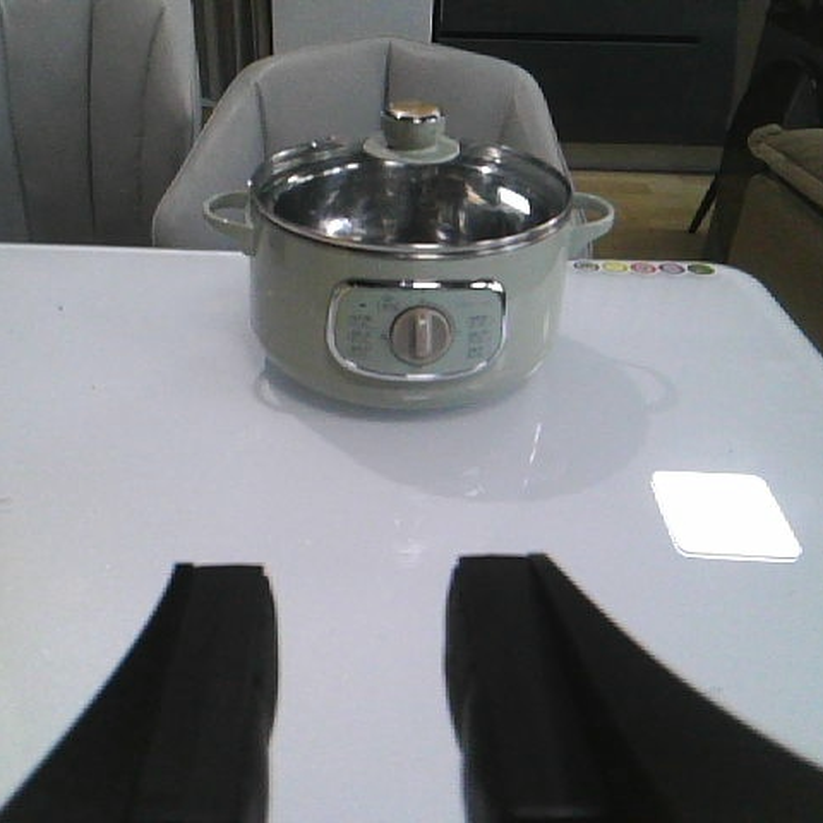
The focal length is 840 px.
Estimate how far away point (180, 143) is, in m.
1.316
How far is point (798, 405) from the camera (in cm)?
65.3
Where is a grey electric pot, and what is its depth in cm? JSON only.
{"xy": [408, 249], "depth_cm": 53.8}
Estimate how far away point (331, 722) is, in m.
0.407
